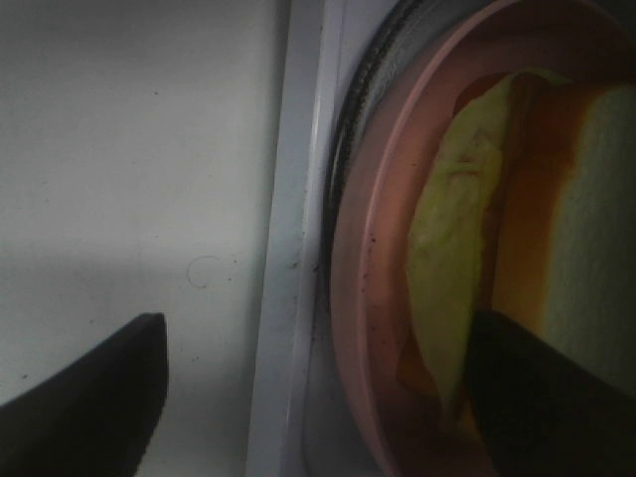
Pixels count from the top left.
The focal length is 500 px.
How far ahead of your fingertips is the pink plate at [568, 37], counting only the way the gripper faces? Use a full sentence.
The fingertips would come level with the pink plate at [568, 37] after a forward move of 9.8cm.
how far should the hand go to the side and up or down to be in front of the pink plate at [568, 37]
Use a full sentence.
The horizontal and vertical correction to target the pink plate at [568, 37] is 9.7cm to the right and 6.9cm up.
